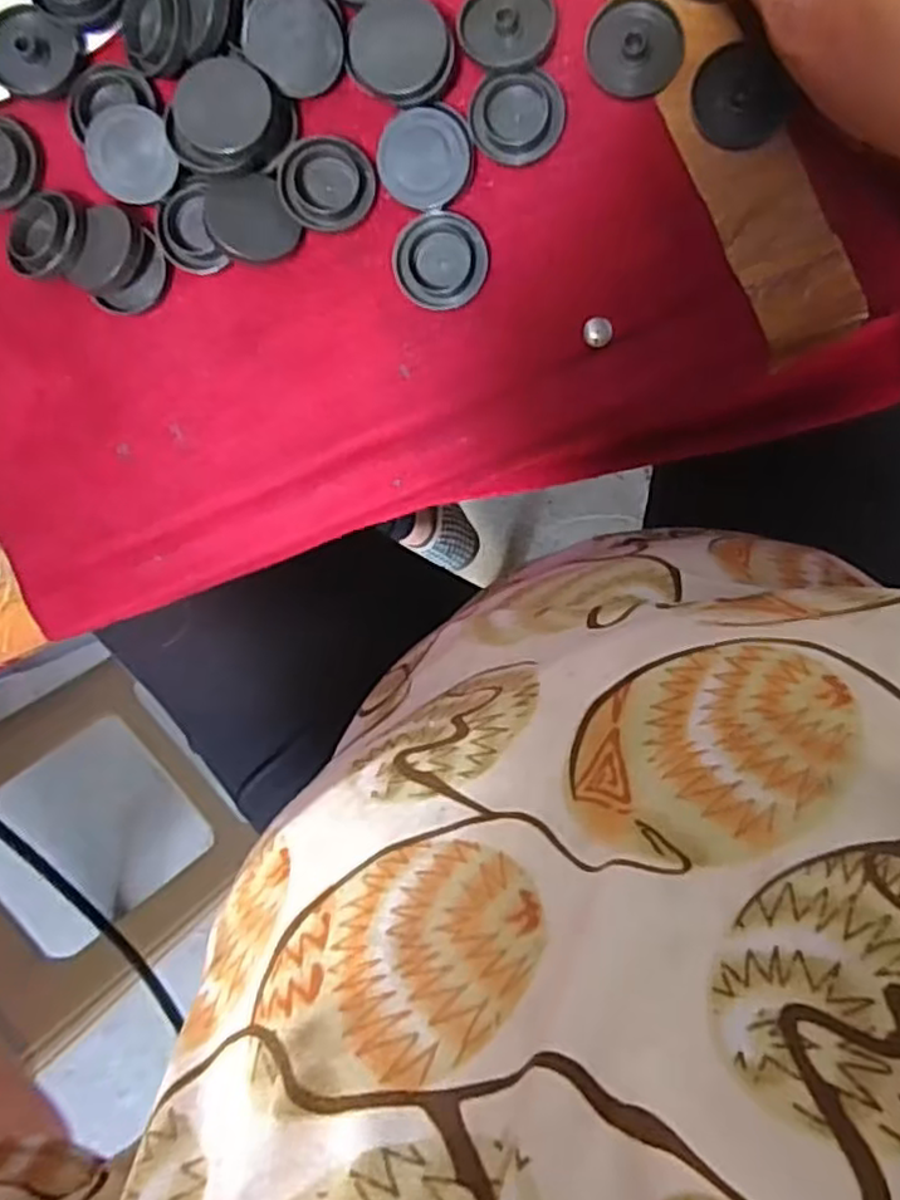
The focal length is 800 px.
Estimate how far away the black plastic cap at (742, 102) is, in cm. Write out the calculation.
Opposite edges: (742, 39), (742, 152)
True size ≈ 3.8 cm
Apparent size = 152 - 39 = 113 px
Distance = focal length * true size / apparent size = 800 * 3.8 / 113 = 26.9 cm
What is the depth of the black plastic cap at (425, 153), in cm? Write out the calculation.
Opposite edges: (424, 106), (424, 212)
True size ≈ 3.7 cm
Apparent size = 212 - 106 = 106 px
Distance = focal length * true size / apparent size = 800 * 3.7 / 106 = 27.9 cm
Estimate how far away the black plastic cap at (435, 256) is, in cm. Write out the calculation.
Opposite edges: (441, 211), (441, 312)
True size ≈ 3.6 cm
Apparent size = 312 - 211 = 101 px
Distance = focal length * true size / apparent size = 800 * 3.6 / 101 = 28.5 cm
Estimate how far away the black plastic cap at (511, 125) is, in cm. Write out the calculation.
Opposite edges: (468, 119), (566, 119)
True size ≈ 3.4 cm
Apparent size = 566 - 468 = 98 px
Distance = focal length * true size / apparent size = 800 * 3.4 / 98 = 27.8 cm
